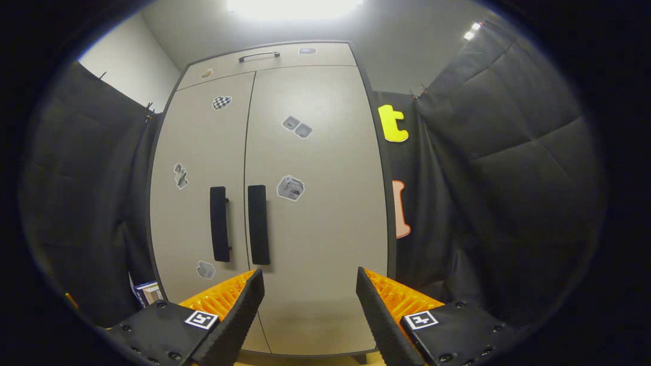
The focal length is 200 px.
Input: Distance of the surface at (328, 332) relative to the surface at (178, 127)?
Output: 621 millimeters
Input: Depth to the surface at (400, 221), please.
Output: 907 millimeters
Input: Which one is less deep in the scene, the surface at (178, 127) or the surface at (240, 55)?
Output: The surface at (178, 127)
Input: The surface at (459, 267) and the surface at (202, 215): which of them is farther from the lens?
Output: The surface at (459, 267)
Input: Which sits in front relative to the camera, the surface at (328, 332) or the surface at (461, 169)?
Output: The surface at (328, 332)
